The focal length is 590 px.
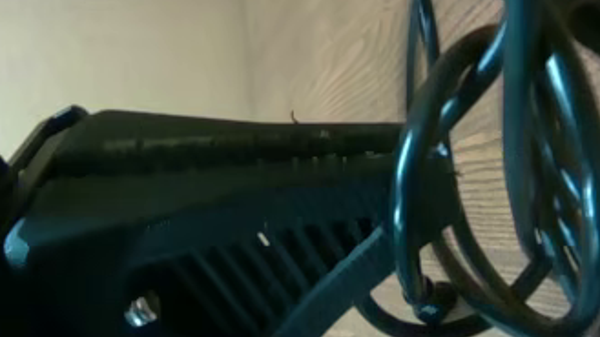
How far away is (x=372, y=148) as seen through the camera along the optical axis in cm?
11.2

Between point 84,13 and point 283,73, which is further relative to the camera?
point 84,13

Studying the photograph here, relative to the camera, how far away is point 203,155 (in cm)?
11.8

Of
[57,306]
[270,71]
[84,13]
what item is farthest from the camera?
[84,13]

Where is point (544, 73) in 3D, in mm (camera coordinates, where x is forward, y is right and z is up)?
(105, 41, 16)

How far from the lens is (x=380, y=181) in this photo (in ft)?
0.349

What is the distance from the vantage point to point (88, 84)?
3.165 ft

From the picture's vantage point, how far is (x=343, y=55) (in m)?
0.601

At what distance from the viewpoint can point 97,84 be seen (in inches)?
38.13

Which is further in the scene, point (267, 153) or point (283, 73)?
point (283, 73)

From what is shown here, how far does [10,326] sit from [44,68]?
954 millimetres

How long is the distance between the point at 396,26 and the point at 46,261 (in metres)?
0.429

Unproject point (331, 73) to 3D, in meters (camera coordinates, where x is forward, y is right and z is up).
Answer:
(0.638, 0.031, 0.098)

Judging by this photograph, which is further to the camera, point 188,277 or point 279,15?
point 279,15

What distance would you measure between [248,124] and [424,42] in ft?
1.128

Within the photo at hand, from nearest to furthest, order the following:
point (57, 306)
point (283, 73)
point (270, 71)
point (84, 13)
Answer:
point (57, 306) → point (283, 73) → point (270, 71) → point (84, 13)

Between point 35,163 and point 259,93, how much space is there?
0.838 m

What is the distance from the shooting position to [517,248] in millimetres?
352

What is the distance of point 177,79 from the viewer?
3.288 ft

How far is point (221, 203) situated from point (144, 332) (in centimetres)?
3.1

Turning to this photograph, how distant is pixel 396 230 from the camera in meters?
0.109

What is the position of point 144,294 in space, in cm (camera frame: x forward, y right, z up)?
(10.8, -2.9, -2.4)

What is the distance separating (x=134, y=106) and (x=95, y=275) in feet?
3.015
